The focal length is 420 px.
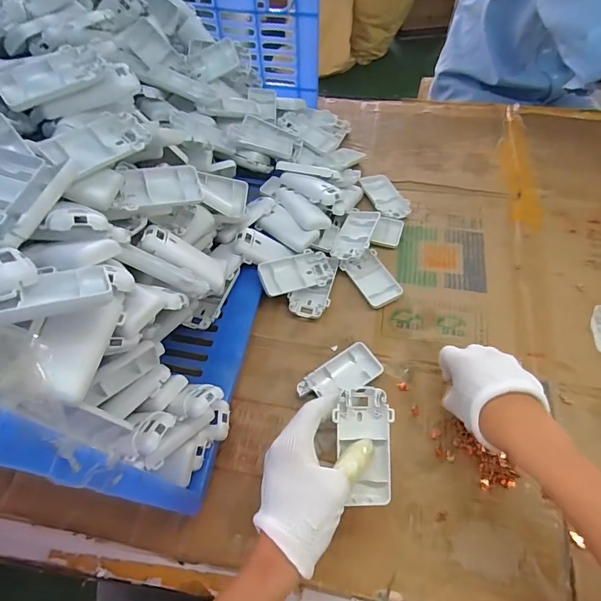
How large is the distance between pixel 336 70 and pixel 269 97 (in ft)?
4.126

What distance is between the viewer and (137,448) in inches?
13.57

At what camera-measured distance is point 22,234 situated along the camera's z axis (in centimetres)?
30.3

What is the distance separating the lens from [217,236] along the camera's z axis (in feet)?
1.749

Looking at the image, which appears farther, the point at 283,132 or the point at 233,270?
the point at 283,132

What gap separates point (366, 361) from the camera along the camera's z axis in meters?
0.482

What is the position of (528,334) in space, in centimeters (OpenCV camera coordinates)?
(27.1, 4.0, 50.0)

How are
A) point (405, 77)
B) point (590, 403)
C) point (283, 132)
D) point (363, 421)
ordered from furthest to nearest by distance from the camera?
point (405, 77) > point (283, 132) > point (590, 403) > point (363, 421)

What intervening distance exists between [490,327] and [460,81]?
648 millimetres

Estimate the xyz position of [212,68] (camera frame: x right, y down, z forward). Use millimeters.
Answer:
(-131, -346, 627)

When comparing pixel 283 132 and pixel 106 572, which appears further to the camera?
pixel 283 132

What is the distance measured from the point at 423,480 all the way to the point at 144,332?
31.3 cm

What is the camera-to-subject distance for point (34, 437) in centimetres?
17.4

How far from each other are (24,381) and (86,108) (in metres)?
0.275

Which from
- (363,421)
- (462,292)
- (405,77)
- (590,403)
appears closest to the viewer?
(363,421)

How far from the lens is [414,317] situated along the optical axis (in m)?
0.515

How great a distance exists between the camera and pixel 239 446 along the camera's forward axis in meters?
0.447

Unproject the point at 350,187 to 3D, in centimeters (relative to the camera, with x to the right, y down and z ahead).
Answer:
(7.2, -16.3, 60.7)

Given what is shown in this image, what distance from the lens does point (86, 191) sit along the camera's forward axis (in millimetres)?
382

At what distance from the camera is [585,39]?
1.838ft

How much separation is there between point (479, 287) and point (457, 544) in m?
0.293

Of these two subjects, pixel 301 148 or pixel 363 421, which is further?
pixel 301 148

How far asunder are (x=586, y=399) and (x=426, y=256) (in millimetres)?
243
